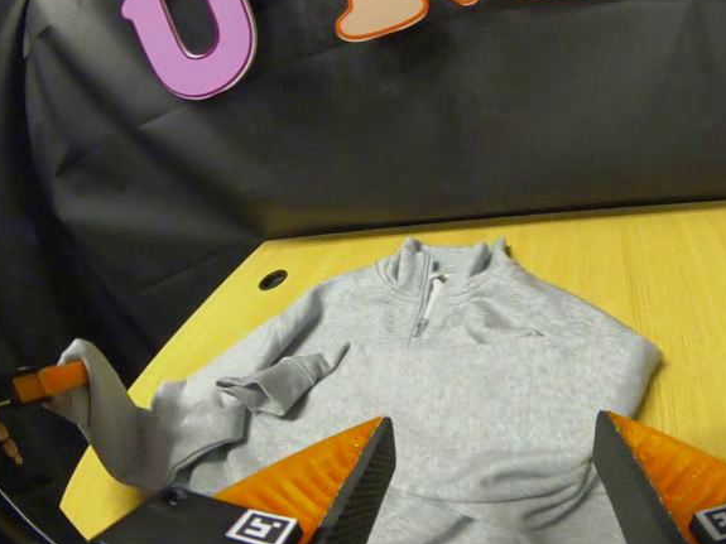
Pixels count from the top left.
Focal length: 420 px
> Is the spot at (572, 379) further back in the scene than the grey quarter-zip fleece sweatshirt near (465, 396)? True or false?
False
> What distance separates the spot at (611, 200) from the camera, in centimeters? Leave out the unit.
47.1
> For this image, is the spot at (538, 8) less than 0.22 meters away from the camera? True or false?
False
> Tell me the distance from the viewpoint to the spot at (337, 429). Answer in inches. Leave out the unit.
14.4
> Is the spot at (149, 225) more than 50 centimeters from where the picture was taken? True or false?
True
